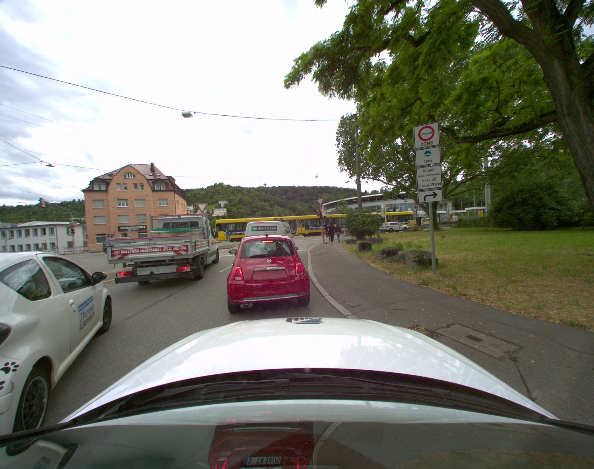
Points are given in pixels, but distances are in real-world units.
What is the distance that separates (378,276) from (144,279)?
21.9 feet

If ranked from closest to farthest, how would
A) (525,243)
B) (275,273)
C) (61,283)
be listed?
(61,283) → (275,273) → (525,243)

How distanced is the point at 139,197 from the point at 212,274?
1885 inches

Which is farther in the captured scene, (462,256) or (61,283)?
(462,256)

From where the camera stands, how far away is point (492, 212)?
21951 mm

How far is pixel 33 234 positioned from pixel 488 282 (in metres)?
77.7

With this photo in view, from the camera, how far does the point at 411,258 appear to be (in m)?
6.63

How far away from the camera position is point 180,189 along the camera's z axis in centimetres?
5376

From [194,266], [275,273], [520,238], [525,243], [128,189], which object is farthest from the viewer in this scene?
[128,189]

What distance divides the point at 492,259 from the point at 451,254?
1658 mm

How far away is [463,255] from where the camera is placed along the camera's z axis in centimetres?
790

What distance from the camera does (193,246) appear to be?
21.3ft

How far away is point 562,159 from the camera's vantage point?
1719 centimetres

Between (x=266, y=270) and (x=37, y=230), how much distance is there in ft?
245

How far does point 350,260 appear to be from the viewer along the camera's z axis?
9304 millimetres

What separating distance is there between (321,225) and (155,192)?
1399 inches

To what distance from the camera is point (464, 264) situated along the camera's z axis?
20.8ft

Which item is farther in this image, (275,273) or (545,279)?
(545,279)

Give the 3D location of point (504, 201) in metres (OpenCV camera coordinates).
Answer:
(19.87, -3.02, 21.74)

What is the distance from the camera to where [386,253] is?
8.74 metres

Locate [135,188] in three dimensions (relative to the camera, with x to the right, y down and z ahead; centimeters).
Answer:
(-3526, -930, 4726)

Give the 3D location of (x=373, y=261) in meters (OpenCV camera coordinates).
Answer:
(2.81, 1.08, 8.63)

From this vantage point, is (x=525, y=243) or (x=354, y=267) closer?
(x=354, y=267)
